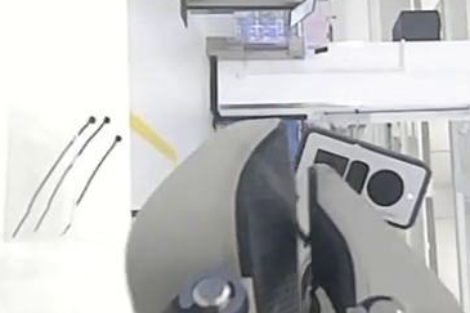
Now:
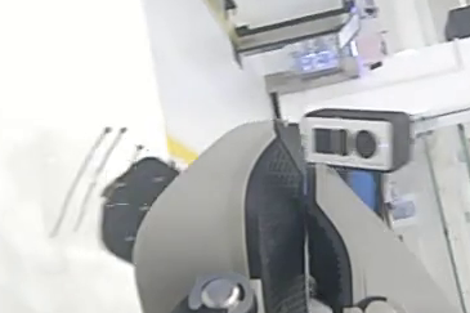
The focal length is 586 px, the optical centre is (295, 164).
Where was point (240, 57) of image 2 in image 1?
[186, 14]
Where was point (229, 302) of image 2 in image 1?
moved
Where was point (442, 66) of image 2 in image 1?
[385, 64]
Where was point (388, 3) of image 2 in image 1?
out of view
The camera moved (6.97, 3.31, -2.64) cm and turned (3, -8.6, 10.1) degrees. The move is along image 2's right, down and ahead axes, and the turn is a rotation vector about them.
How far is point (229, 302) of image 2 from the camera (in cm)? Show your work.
Match in image 1: it moved, so can't triangulate
Depth ≈ 9.1 cm
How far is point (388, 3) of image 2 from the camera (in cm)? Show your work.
Match in image 1: out of view, so can't triangulate
Depth ≈ 477.7 cm
